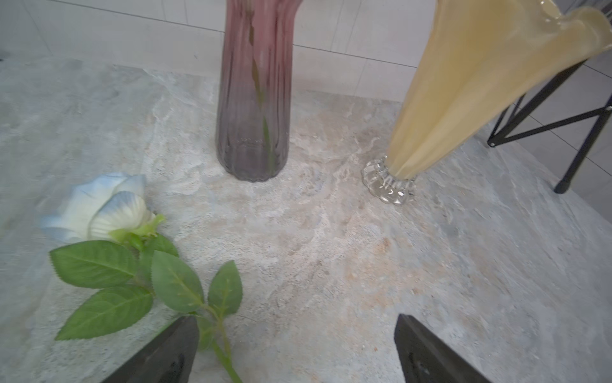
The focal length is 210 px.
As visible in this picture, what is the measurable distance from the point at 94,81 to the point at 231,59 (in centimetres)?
31.2

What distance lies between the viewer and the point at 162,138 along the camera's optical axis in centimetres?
31.0

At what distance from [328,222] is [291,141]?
15.6 cm

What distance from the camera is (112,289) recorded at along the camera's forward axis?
0.542 feet

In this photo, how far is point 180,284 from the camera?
0.190m

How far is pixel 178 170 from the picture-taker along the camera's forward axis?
28.1 centimetres

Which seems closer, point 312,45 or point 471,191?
point 471,191

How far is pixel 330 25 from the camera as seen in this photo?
437 mm

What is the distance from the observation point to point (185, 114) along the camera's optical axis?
35.1 centimetres

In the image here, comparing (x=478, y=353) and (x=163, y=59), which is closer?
(x=478, y=353)

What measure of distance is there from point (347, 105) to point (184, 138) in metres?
0.341

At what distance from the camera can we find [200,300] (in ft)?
0.626

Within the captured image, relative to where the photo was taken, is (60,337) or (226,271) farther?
(226,271)

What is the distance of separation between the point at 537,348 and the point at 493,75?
0.276 meters

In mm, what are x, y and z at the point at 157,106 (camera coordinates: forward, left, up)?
(349, 228, 142)

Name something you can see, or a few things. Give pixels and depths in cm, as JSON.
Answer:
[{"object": "pale yellow vase", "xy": [464, 83], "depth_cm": 19.5}, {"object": "purple vase", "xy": [253, 115], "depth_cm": 24.0}]

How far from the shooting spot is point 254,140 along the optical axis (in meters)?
0.258

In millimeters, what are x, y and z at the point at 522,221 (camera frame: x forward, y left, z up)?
(360, -379, -34)
